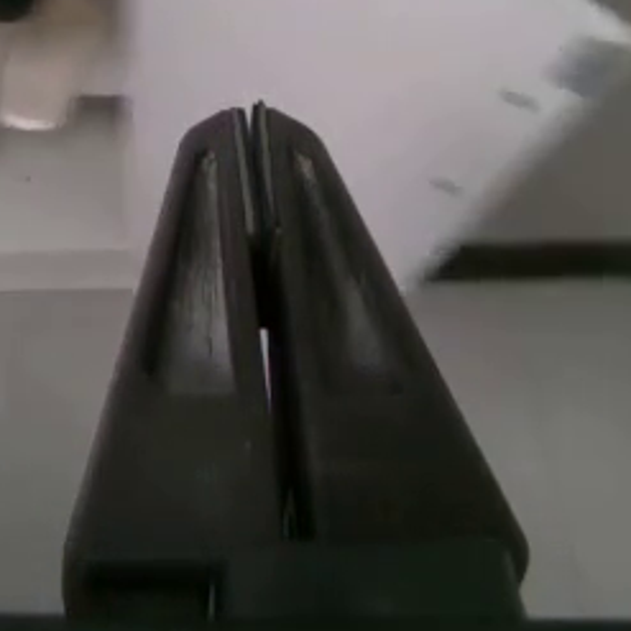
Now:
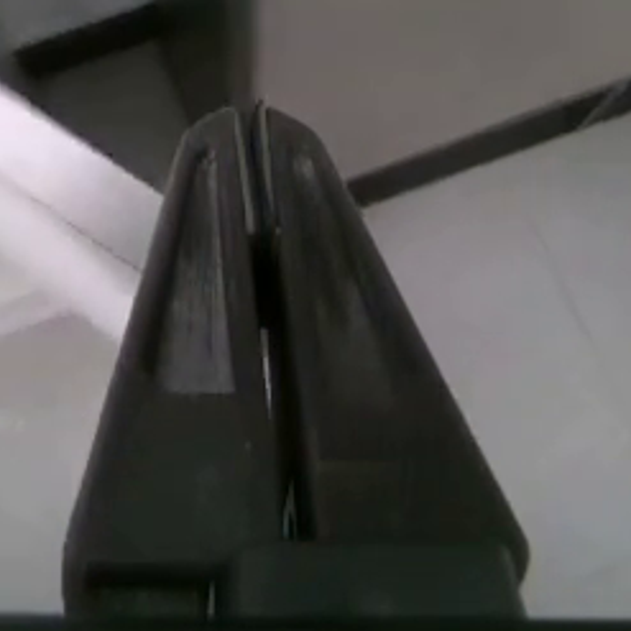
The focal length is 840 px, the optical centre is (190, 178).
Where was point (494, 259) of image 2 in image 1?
[486, 361]
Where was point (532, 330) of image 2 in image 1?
[502, 429]
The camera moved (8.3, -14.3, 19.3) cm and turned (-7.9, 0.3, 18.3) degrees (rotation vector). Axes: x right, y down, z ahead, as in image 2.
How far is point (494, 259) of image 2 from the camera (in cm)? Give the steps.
Same point in image 1: (486, 361)
Lens distortion: small
With the camera's turn undone = (486, 361) rotated by (7.9, -0.3, -18.3) degrees = (501, 145)
Disparity in y = 145 - 259 = -114 px
Pixels from centre = 145 - 178 = -33 px
Depth = (focal length * move down - pixels from centre * move ahead) / disparity = (840 * (-14.3) - (-33) * 19.3) / (-114) = (-12012 - (-636.9)) / (-114) = -11375.1 / (-114) = 99.8 cm
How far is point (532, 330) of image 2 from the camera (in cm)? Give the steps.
Same point in image 1: (502, 429)
Lens distortion: small
With the camera's turn undone = (502, 429) rotated by (7.9, -0.3, -18.3) degrees = (534, 203)
Disparity in y = 203 - 330 = -127 px
Pixels from centre = 203 - 178 = 25 px
Depth = (focal length * move down - pixels from centre * move ahead) / disparity = (840 * (-14.3) - 25 * 19.3) / (-127) = (-12012 - 482.5) / (-127) = -12494.5 / (-127) = 98.4 cm
